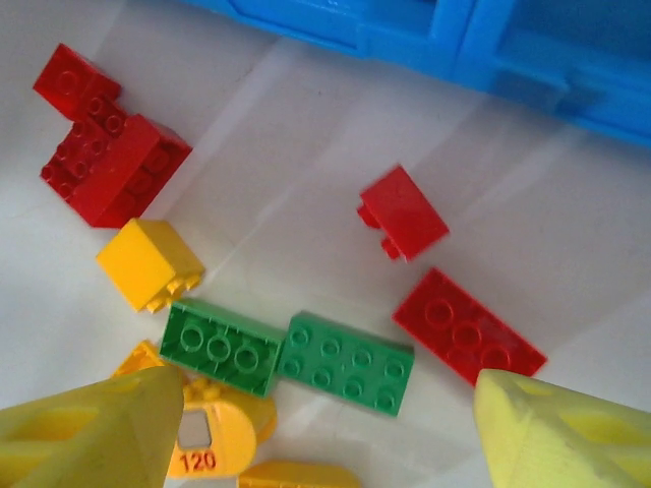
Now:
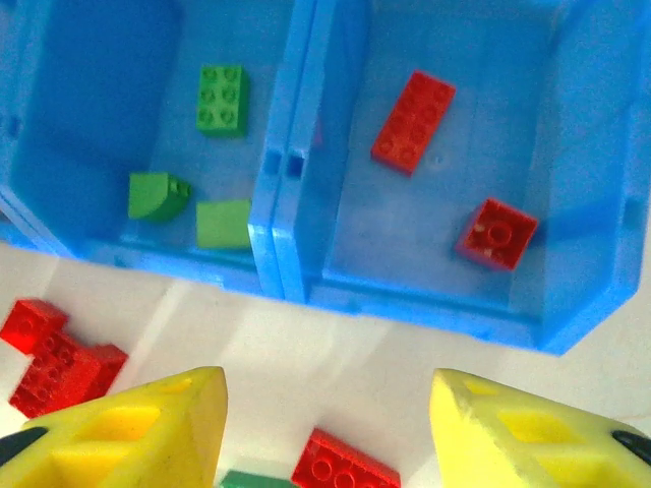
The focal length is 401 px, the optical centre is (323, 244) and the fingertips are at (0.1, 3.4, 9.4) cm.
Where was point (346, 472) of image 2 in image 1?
[472, 325]
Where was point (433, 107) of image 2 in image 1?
out of view
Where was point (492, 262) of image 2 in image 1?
out of view
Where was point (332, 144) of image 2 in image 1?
out of view
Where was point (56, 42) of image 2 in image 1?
out of view
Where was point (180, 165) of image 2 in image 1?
out of view
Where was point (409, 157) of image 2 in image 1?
out of view
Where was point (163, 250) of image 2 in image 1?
out of view
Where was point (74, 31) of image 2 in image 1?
out of view
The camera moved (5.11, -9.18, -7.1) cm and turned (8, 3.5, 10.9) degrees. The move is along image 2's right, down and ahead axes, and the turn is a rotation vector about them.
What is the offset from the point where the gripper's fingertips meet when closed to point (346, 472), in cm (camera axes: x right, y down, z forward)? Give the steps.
In image 1: (472, 325)
Lens distortion: small
With the camera's turn undone = (472, 325) rotated by (-8, -3.5, -10.9) degrees = (467, 354)
Parallax in x = 467 - 346 = 121 px
Pixels from centre = 467 - 323 = 144 px
Depth = (focal length * move right - pixels from centre * move ahead) / parallax = (401 * 5.11 - 144 * (-7.1)) / 121 = (2049.11 - (-1022.4)) / 121 = 3071.51 / 121 = 25.4 cm
Right of the camera ~ 1.5 cm
Down from the camera ~ 14.6 cm
From the fingertips = (right, down, depth) - fingertips = (1.5, 14.6, 25.4) - (0.1, 3.4, 9.4) = (1.4, 11.2, 16.0) cm
Would the fingertips close on that exact spot? no
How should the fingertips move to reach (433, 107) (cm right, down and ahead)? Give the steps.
In image 1: out of view, so can't triangulate
Depth by eye ~ 26.5 cm
Right of the camera = (x - centre x) * depth / focal length = (433 - 323) * 26.5 / 401 = 7.3 cm
Down from the camera = (y - centre y) * depth / focal length = (107 - 244) * 26.5 / 401 = -9.1 cm
From the fingertips = (right, down, depth) - fingertips = (7.3, -9.1, 26.5) - (0.1, 3.4, 9.4) = (7.2, -12.5, 17.1) cm
Would the fingertips close on that exact spot? no
